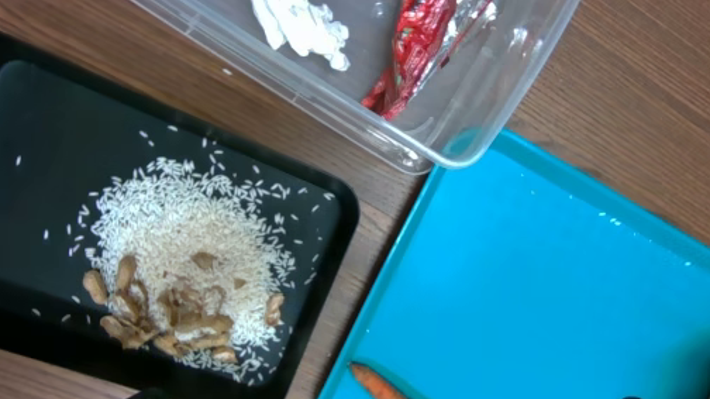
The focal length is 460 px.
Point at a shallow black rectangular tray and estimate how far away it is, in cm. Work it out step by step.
Position in the image: (33, 110)
Edge pixels: (52, 363), (161, 103)
Size in pixels = sqrt((161 - 52)**2 + (363 - 103)**2) = 282 px
Physical size ~ 19.6 cm
Distance = focal length * physical size / size in pixels = 460 * 19.6 / 282 = 32.0 cm
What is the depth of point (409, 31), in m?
0.318
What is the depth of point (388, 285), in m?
0.371
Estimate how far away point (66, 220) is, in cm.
32.4
